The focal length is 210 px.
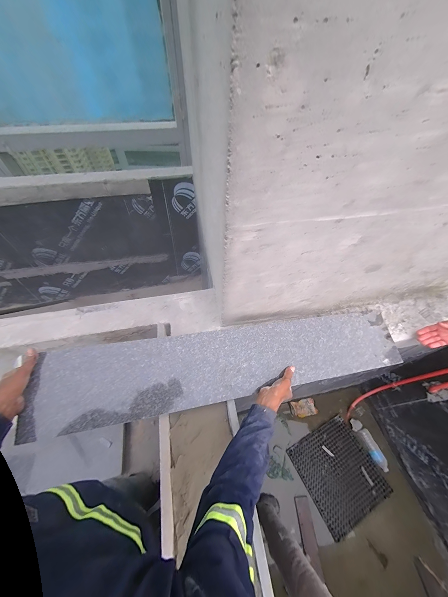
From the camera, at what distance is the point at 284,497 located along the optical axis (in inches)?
52.06

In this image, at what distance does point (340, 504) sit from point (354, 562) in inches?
11.27

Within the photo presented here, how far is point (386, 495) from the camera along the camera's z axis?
1.314 metres

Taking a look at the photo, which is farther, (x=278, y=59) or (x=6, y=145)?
(x=6, y=145)

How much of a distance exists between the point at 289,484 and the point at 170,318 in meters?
1.401

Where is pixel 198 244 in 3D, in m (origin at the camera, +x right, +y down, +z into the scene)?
(-0.231, -0.496, 1.931)

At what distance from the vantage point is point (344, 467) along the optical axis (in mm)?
1430

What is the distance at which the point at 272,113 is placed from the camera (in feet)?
0.967

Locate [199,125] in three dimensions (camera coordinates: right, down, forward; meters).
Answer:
(-0.157, -1.092, 1.334)

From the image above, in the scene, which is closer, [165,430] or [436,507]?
[165,430]

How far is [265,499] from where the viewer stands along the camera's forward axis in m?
1.272

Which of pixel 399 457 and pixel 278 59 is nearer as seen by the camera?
pixel 278 59

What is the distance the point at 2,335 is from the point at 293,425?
172.7 centimetres

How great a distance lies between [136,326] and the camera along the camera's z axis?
78.9 centimetres

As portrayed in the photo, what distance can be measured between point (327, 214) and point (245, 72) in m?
0.293

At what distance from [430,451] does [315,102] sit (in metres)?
1.878

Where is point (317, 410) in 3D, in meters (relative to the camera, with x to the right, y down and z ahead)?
(0.708, 0.850, 1.601)

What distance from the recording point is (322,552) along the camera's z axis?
149.0 cm

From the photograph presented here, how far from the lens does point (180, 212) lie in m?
1.643

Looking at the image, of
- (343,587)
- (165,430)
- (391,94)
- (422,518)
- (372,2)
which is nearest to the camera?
(372,2)

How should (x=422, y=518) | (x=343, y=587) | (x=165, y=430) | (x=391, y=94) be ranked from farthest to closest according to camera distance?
1. (x=422, y=518)
2. (x=343, y=587)
3. (x=165, y=430)
4. (x=391, y=94)

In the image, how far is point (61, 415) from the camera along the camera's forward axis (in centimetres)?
49.1

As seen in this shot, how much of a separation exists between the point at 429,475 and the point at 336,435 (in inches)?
19.71
